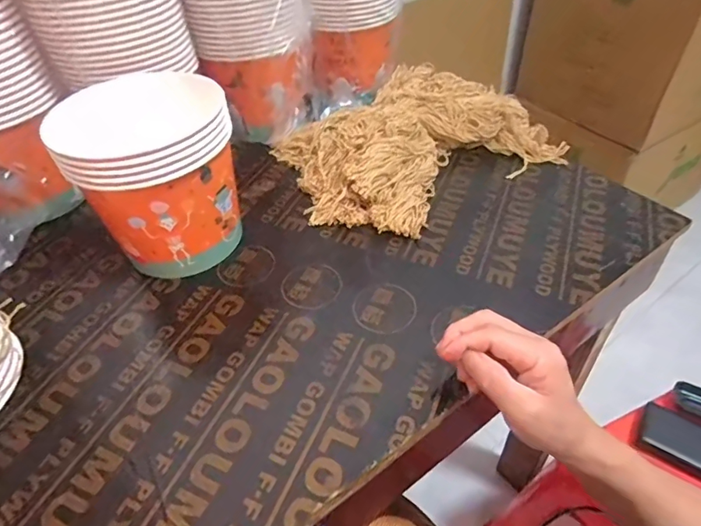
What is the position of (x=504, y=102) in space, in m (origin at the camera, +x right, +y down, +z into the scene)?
(0.217, -0.226, 0.633)

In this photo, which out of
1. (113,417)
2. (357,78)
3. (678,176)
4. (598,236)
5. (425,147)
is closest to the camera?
(113,417)

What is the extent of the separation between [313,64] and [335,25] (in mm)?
69

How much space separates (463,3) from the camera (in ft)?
4.336

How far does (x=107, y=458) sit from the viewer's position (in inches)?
14.73

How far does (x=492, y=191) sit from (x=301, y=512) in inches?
16.56

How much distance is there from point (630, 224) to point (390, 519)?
1.417 ft

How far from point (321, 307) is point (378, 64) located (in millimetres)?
429

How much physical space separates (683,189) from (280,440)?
174.5 centimetres

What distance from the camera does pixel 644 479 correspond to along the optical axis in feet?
1.131

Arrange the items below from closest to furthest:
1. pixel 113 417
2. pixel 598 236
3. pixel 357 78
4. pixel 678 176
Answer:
pixel 113 417 < pixel 598 236 < pixel 357 78 < pixel 678 176

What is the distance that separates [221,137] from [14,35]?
0.255 m

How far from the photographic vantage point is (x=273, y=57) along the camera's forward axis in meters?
0.575

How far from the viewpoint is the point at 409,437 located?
0.370m

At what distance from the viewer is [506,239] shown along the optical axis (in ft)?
1.707

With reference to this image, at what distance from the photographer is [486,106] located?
2.062 ft

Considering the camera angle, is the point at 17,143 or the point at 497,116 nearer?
the point at 17,143

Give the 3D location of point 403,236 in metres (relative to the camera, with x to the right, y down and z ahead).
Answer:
(0.061, -0.031, 0.529)

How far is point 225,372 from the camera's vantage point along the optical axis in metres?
0.424

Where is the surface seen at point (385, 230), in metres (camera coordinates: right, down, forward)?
(0.041, -0.039, 0.533)

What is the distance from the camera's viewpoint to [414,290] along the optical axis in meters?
0.478

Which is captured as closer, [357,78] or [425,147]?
[425,147]

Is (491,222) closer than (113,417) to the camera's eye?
No
